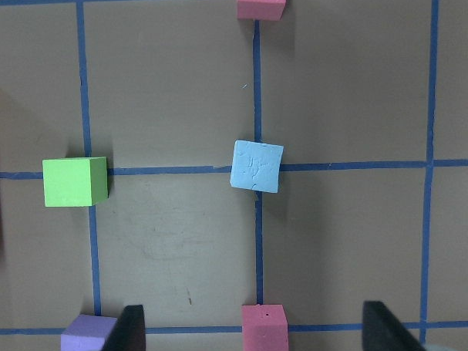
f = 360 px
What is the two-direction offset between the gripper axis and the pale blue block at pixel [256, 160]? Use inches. Go 1.0 in right and 2.1 in up.
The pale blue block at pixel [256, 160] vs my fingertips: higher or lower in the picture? The pale blue block at pixel [256, 160] is higher in the picture.
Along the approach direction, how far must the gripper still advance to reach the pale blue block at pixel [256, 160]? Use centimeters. Something like 29.3 cm.
